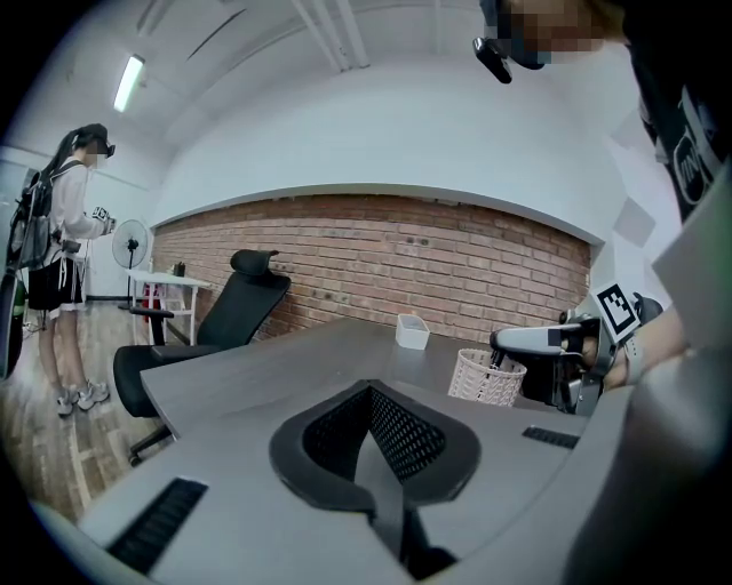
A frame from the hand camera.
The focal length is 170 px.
[INFO] range to point (399,294): 34.2 inches
[INFO] distance from camera to point (482,307): 30.3 inches
[INFO] excess range of point (257,237) relative to point (269,178): 6.5 inches
[INFO] viewer distance to point (254,202): 44.5 inches
[INFO] point (212,329) depth: 30.3 inches
[INFO] sensor-to-point (357,153) distance: 31.4 inches
